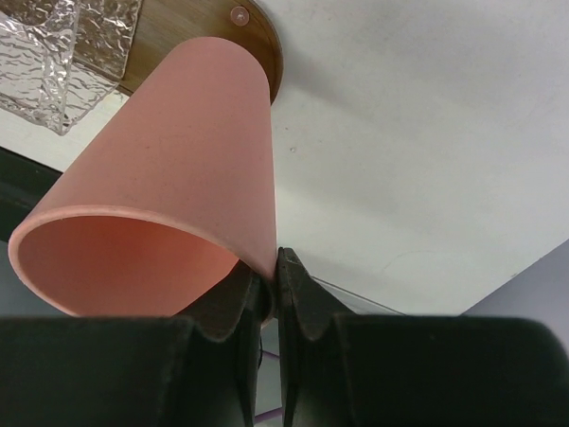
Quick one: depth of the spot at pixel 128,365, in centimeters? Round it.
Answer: Approx. 3 centimeters.
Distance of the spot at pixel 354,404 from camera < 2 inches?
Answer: Yep.
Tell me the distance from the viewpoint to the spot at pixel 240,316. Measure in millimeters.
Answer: Approx. 76 millimeters.
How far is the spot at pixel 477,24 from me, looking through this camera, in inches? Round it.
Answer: Approx. 10 inches.
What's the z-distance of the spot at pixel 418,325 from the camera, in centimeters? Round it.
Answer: Approx. 3 centimeters.
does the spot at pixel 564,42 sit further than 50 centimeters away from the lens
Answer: Nope.
